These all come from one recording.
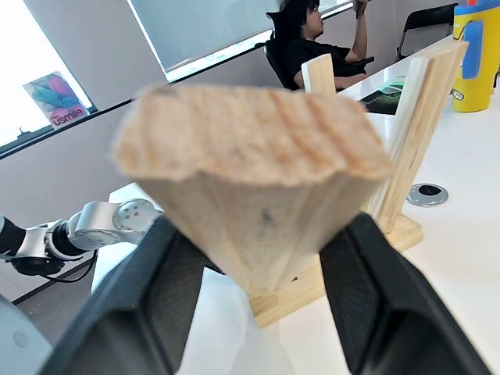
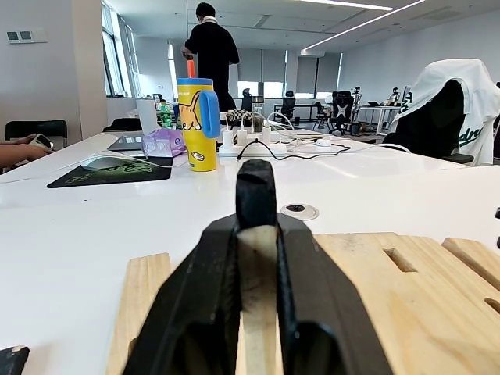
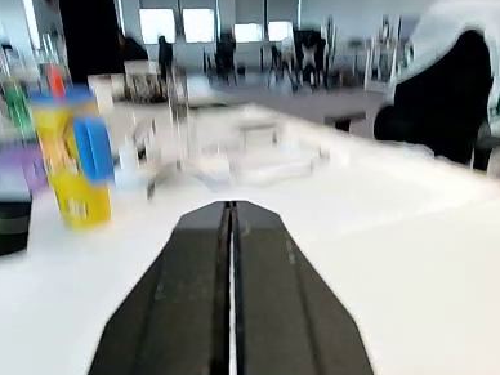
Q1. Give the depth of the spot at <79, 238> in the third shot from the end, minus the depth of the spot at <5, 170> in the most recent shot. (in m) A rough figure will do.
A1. -0.33

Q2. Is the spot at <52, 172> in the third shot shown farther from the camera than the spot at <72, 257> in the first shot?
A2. yes

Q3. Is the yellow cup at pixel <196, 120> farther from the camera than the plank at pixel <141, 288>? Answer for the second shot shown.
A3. yes

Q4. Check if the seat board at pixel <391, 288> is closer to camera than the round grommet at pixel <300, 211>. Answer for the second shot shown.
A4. yes

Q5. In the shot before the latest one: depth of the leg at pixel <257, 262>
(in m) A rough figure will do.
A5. 0.08

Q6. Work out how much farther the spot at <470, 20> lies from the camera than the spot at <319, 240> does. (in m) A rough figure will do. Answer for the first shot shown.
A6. 0.35

